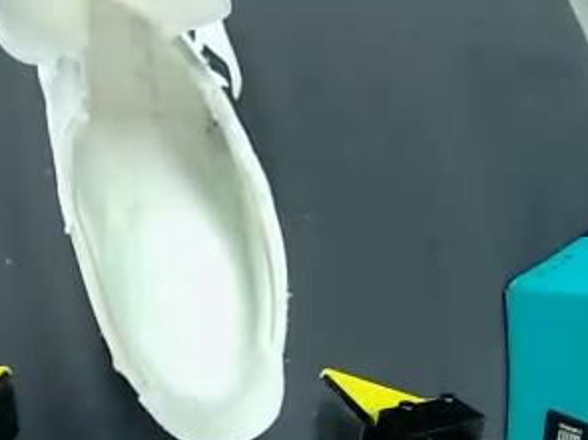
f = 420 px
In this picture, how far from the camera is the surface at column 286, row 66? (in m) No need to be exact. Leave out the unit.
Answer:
0.26
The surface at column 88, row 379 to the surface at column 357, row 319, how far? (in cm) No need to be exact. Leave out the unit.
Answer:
17
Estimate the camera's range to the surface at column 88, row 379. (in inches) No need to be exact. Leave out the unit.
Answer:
8
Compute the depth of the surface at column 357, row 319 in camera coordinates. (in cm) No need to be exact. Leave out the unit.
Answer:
27
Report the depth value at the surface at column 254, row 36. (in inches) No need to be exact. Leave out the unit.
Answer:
10
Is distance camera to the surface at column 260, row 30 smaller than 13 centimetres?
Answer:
no
